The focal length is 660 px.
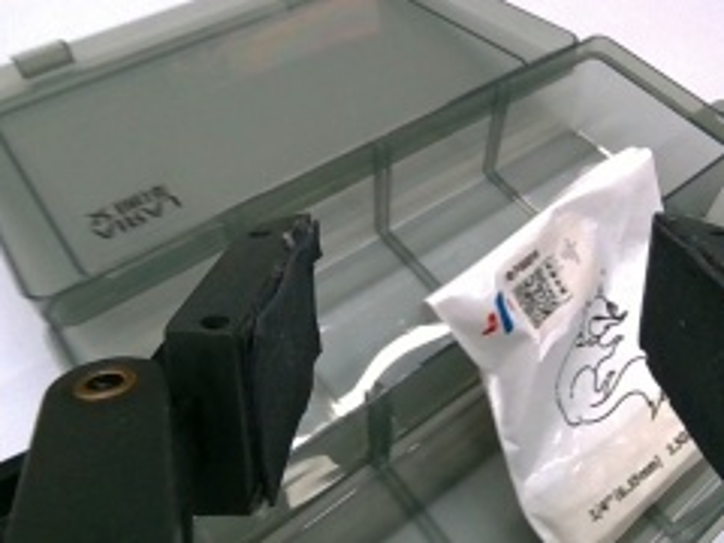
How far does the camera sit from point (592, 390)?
0.524 feet

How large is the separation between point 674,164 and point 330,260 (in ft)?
0.405

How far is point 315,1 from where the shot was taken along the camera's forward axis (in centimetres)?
29.5

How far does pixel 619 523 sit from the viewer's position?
6.11 inches

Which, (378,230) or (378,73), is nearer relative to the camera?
(378,230)

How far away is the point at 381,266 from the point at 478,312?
0.240ft

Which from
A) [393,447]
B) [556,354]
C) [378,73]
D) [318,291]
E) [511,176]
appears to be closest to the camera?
[556,354]

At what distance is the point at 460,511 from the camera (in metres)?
0.166

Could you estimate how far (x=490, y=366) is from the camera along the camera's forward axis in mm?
146

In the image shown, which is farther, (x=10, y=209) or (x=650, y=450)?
(x=10, y=209)

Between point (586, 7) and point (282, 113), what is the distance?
161 mm

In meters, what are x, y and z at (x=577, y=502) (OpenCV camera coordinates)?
(0.052, 0.056, 0.153)

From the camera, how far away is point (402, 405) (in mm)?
157

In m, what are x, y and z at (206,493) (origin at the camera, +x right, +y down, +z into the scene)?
(-0.019, 0.027, 0.083)

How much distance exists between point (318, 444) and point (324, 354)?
5.1 cm

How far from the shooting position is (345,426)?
0.146m

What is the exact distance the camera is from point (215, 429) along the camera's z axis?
0.260ft
